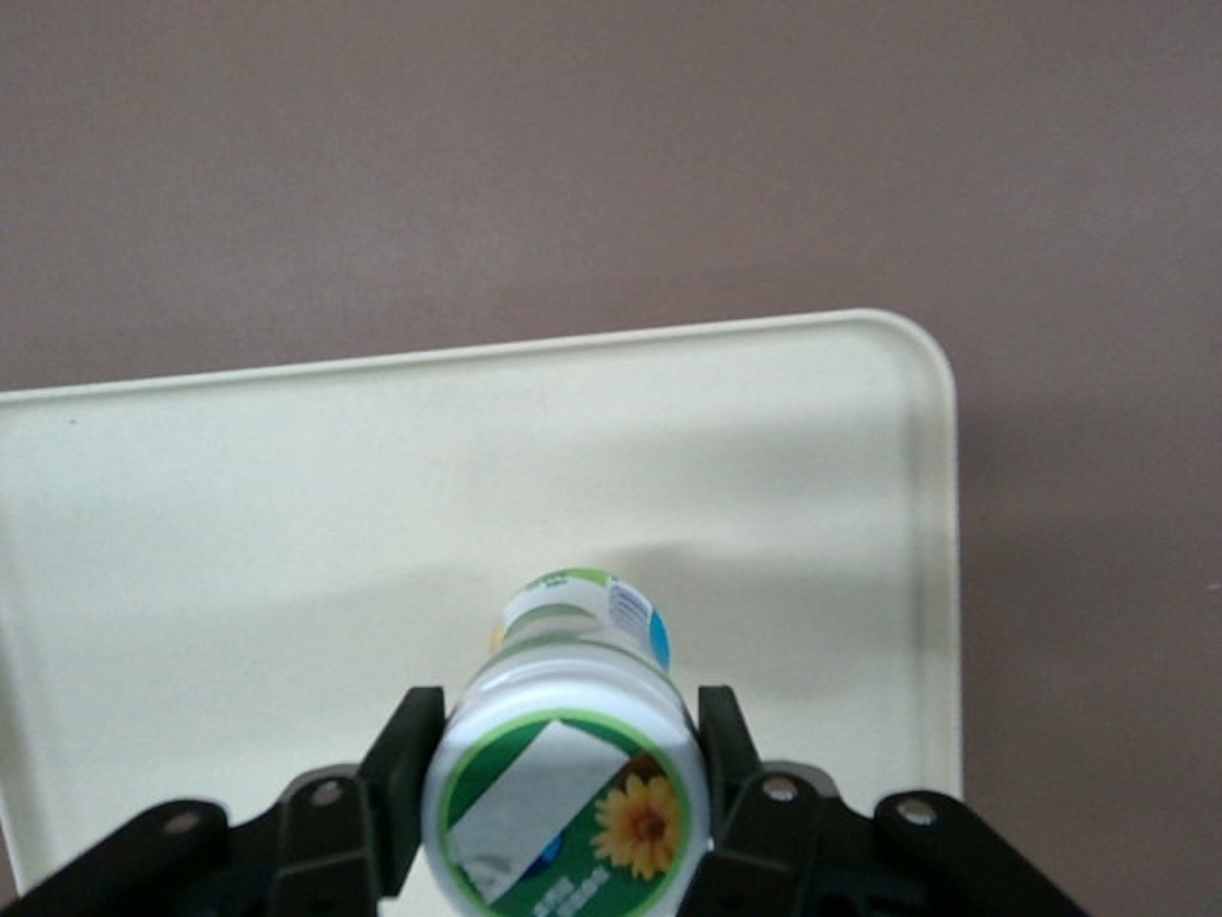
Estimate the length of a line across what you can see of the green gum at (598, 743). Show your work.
Real size ≈ 4.6 cm
Opposite edges: (440, 743), (695, 743)
Size in pixels = 695 - 440 = 255 px
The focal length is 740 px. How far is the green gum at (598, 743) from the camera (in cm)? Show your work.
Distance = focal length · real size / size in pixels = 740 · 4.6 / 255 = 13.3 cm
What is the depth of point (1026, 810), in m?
0.301
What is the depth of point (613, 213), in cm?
26.7
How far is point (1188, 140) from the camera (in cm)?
25.9
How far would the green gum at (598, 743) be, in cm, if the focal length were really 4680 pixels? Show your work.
Distance = focal length · real size / size in pixels = 4680 · 4.6 / 255 = 84.4 cm
